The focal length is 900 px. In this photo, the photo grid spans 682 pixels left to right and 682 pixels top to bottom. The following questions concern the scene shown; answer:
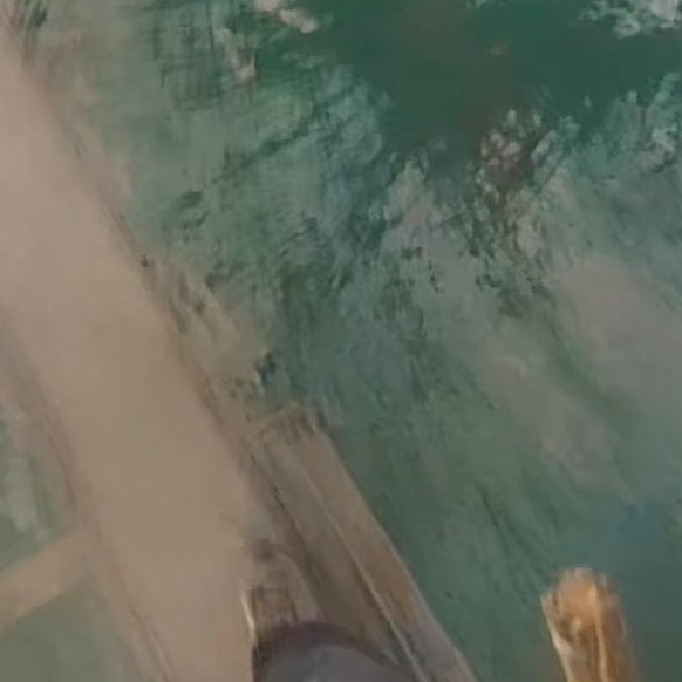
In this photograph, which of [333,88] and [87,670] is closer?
[87,670]

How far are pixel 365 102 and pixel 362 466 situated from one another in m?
0.716

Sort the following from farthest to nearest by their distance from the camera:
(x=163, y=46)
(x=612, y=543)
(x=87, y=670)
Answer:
(x=163, y=46)
(x=612, y=543)
(x=87, y=670)

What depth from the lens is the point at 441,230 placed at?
5.540ft

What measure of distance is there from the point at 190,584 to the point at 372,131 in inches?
35.50

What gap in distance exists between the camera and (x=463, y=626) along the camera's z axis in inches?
60.71

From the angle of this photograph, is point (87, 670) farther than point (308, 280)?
No

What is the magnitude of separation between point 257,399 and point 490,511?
0.426 meters

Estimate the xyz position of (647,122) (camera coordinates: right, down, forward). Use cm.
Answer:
(59.9, -43.4, 180.5)

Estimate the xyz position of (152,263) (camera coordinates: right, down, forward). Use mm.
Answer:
(-347, -144, 1619)

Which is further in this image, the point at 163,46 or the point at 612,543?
the point at 163,46

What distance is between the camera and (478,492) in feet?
5.053

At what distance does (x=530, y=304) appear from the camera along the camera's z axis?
167.0 cm

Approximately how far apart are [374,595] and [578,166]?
0.897 meters

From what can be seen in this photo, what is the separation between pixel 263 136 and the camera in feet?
5.636

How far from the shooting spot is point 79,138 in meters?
1.681

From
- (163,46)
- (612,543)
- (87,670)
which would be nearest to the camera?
(87,670)

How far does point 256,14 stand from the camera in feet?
6.062

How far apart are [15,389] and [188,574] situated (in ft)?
1.426

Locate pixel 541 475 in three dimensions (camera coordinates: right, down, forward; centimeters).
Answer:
(33.2, 22.0, 157.7)

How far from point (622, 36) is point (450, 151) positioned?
0.454 meters

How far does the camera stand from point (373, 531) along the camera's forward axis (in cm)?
146.9

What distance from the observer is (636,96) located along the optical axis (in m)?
1.820
